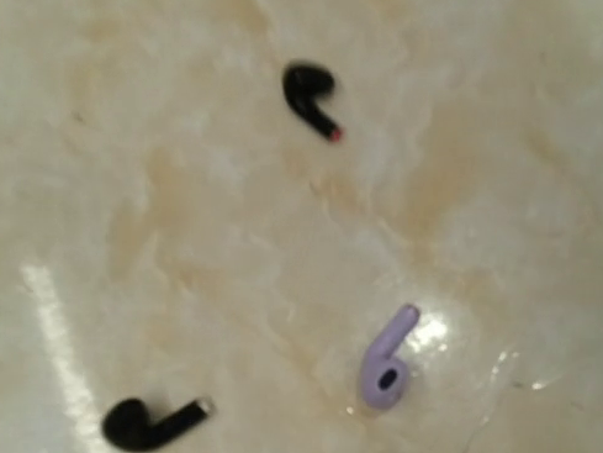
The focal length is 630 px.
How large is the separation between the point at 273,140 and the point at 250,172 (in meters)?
0.014

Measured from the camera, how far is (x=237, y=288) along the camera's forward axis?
197mm

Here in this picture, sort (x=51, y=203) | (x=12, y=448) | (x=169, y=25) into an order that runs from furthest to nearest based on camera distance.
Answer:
(x=169, y=25)
(x=51, y=203)
(x=12, y=448)

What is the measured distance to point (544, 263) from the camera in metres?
0.191

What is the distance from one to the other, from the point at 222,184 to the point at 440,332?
3.43 inches

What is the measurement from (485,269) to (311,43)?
108mm

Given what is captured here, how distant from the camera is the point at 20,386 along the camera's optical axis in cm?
19.0

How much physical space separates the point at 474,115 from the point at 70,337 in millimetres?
156

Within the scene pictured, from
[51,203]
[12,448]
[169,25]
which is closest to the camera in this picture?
[12,448]

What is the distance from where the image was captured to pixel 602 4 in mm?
232

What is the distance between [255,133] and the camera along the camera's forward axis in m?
0.220

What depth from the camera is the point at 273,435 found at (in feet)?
0.583

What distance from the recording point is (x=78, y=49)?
245 mm

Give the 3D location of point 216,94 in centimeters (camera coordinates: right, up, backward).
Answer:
(-3.1, 4.9, -22.9)

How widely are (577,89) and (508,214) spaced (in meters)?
0.060

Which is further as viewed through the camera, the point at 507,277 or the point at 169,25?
the point at 169,25

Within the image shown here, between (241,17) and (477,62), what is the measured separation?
94 millimetres

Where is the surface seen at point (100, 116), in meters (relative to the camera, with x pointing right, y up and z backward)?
(-0.076, 0.041, -0.230)

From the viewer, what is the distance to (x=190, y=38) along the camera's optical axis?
241mm

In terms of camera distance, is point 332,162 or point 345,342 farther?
point 332,162

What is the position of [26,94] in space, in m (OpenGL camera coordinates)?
(-0.110, 0.053, -0.238)

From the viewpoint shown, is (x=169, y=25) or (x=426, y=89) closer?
(x=426, y=89)

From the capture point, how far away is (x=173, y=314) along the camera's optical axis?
0.195 m
